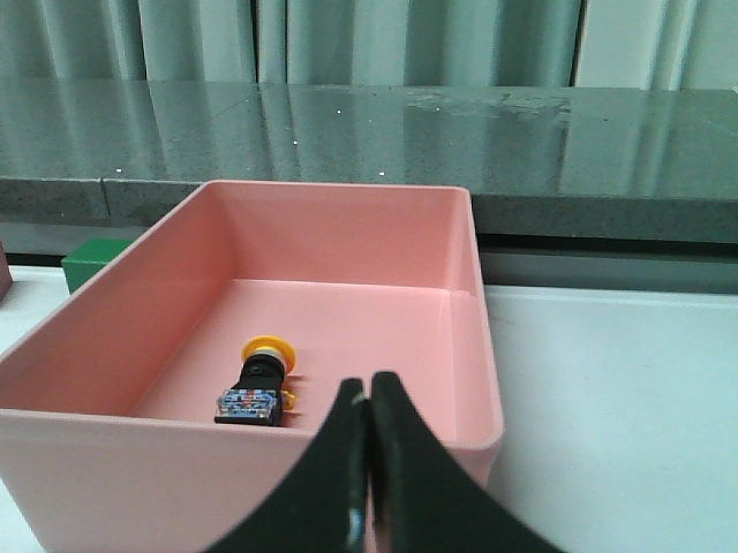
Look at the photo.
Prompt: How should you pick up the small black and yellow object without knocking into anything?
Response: Lower the open gripper from above, clear of the container's walls, and close it gently around the object's black body.

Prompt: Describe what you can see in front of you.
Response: An open pink bin holding a small black and yellow object sits on a pale surface, with a green object behind it, a dark polished stone slab and pale vertical panels in the background, and dark gripper fingers in the foreground.

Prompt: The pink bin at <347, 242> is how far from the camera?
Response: approx. 52.9 cm

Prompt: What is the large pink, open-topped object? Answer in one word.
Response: Bin

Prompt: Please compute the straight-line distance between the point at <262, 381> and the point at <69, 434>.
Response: approx. 13.7 cm

